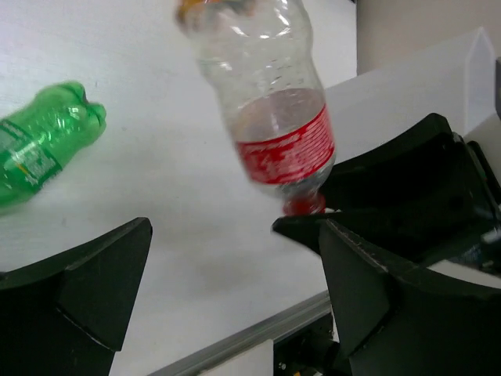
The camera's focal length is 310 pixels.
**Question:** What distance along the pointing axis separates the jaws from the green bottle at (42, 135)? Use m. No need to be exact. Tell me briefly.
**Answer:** Close to 0.11 m.

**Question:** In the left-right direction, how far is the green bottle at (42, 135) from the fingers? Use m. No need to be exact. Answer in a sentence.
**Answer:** I'd say 0.16 m left.

